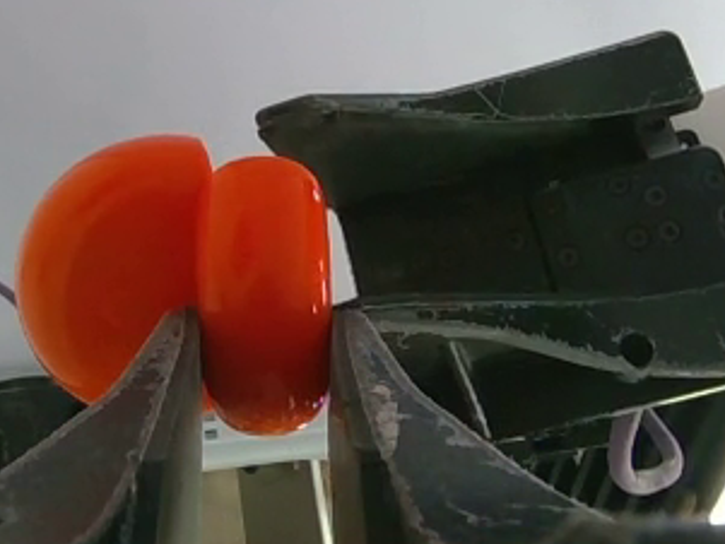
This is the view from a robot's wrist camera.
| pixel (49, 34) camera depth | 70.8 centimetres |
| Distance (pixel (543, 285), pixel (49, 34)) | 57.5 centimetres |
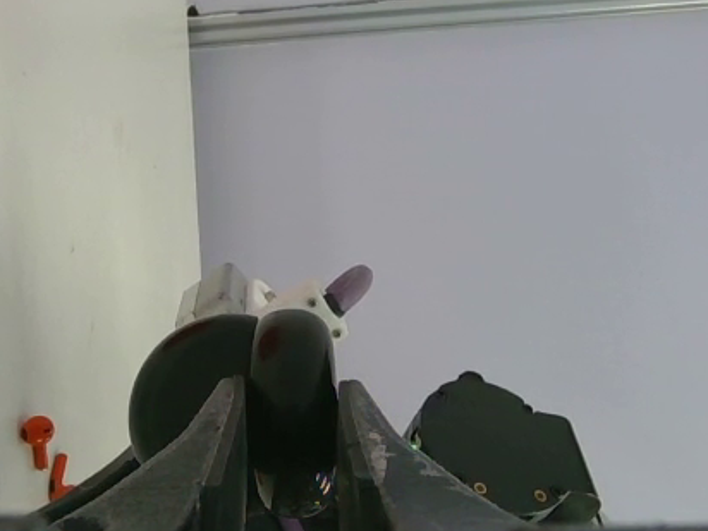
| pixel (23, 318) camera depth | 33.9 centimetres |
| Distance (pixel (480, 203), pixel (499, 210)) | 2.6 centimetres |
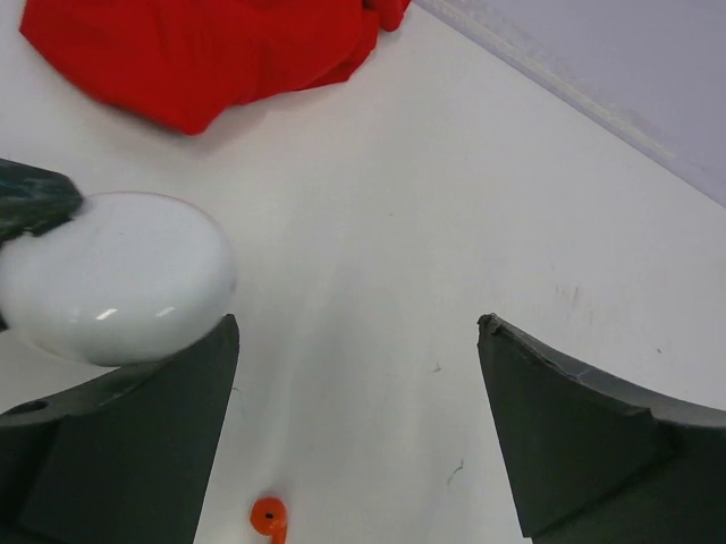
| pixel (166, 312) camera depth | 8.9 centimetres |
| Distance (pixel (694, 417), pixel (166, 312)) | 9.3 centimetres |
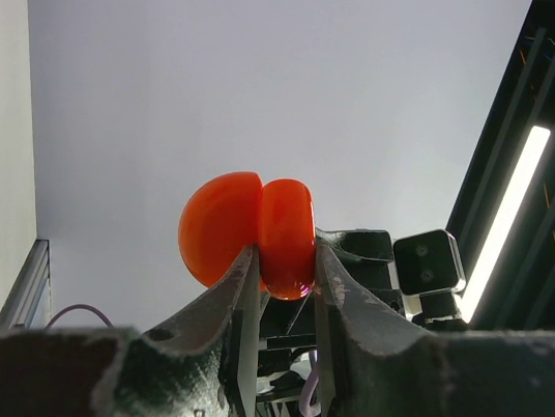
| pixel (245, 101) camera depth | 74.0 centimetres |
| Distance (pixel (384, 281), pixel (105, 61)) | 59.0 centimetres |
